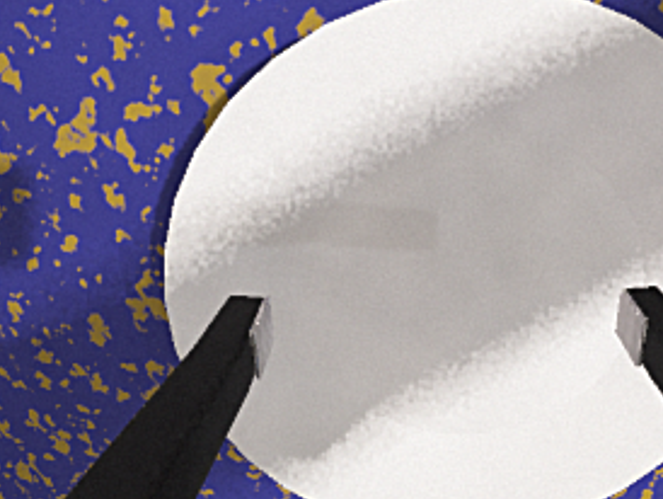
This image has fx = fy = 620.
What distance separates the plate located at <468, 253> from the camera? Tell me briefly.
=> 7.6 inches or so.
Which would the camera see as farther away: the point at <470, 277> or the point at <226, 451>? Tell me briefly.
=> The point at <226, 451>, it's more distant.
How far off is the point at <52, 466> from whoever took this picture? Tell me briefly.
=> Close to 10.4 inches.
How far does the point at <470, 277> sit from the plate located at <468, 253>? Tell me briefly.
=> I'd say 0.3 inches.
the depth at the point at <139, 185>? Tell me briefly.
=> 7.9 inches, roughly.
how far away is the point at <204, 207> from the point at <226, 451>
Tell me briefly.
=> 4.4 inches or so.
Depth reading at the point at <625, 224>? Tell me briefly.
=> Depth: 7.2 inches.
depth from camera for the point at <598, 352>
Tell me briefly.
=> Close to 8.0 inches.
